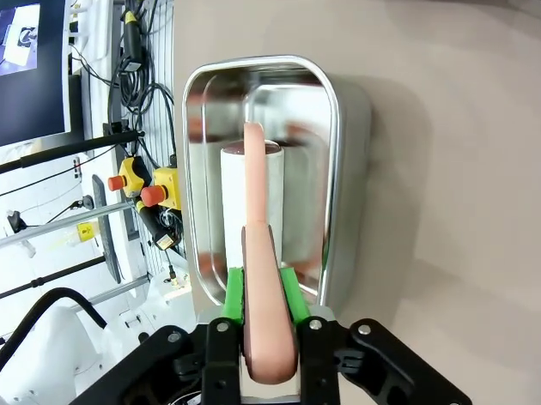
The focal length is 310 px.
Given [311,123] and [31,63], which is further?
[31,63]

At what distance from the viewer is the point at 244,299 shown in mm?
122

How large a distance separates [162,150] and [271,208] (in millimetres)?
539

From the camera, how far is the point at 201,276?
0.253 meters

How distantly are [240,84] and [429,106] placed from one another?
13.4cm

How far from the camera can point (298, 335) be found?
0.103 metres

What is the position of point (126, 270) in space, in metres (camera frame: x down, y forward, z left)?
(0.238, 0.999, 0.507)

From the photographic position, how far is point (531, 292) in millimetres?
124

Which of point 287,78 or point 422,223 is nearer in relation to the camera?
point 422,223

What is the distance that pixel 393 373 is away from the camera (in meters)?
0.082

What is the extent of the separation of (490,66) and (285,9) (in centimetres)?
14.6

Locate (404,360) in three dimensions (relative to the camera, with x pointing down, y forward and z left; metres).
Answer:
(0.050, 0.084, -0.043)

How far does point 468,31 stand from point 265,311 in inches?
6.58

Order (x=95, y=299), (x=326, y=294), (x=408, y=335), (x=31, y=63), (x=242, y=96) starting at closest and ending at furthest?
(x=326, y=294) < (x=408, y=335) < (x=242, y=96) < (x=31, y=63) < (x=95, y=299)

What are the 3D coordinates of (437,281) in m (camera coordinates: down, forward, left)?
(0.048, 0.168, -0.103)

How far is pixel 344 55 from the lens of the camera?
177 millimetres

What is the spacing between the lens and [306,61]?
0.133 m

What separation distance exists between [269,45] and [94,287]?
1750 mm

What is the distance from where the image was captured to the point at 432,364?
0.178 m

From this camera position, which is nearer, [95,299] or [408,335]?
[408,335]

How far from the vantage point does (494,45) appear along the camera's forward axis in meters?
0.113

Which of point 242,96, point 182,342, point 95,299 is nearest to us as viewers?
point 182,342

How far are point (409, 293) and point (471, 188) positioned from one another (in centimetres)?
8.0
